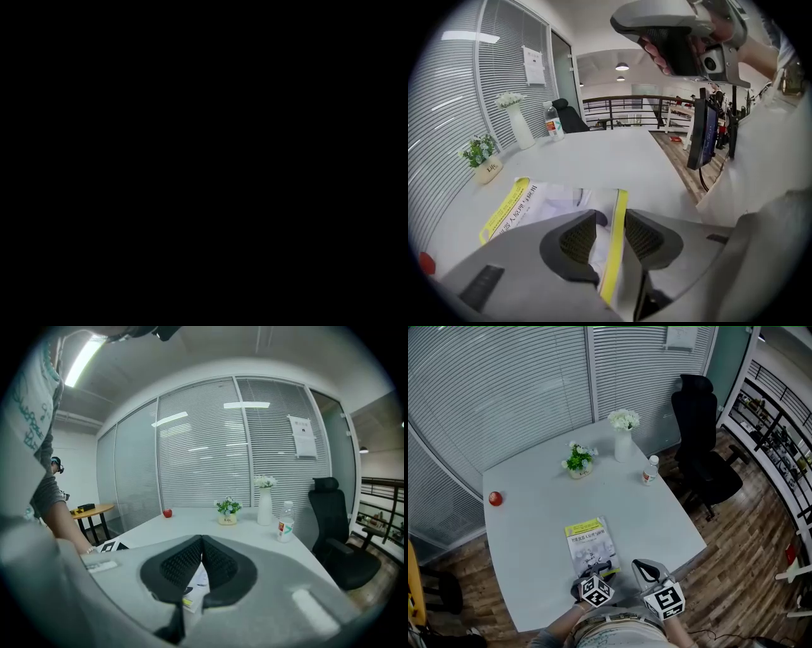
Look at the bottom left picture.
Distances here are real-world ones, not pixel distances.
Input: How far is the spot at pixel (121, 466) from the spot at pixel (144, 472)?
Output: 26.0 inches.
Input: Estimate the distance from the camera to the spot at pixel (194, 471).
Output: 42.3 inches.
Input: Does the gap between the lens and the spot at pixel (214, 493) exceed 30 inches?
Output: Yes.
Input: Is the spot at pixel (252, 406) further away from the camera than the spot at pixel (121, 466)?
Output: No.
